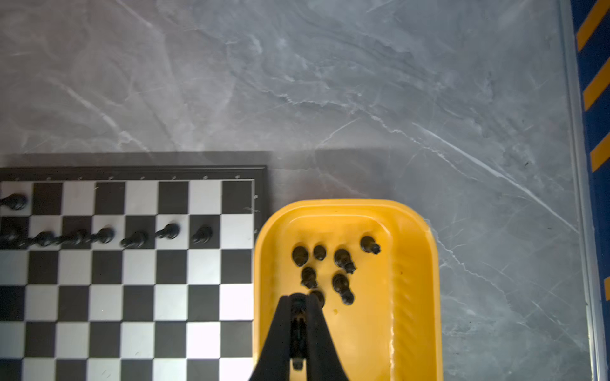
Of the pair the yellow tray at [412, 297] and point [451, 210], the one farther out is point [451, 210].
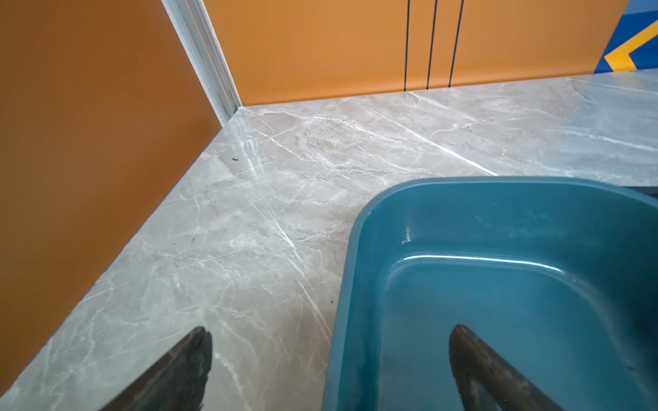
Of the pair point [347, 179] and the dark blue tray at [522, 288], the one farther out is point [347, 179].
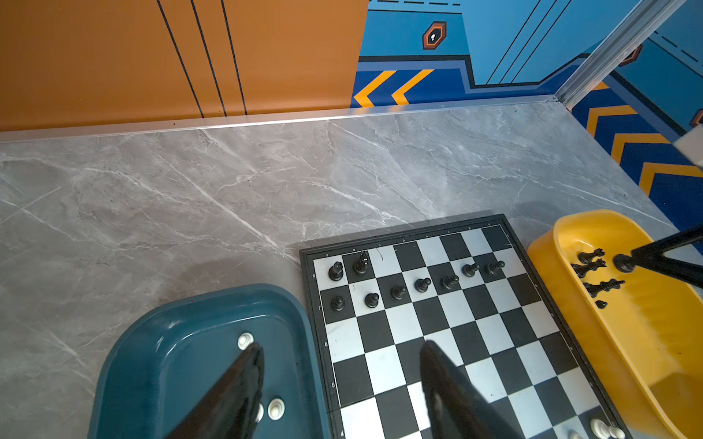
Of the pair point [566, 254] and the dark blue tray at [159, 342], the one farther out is point [566, 254].
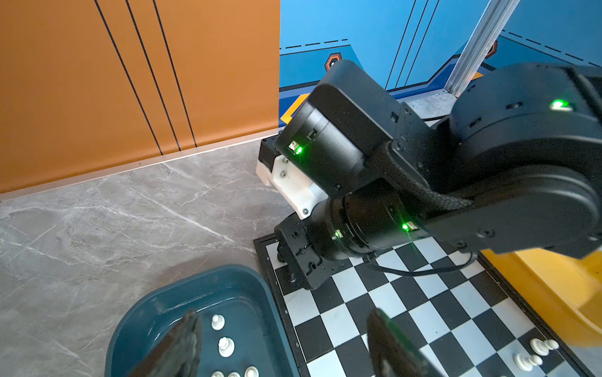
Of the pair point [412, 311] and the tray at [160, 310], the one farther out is point [412, 311].
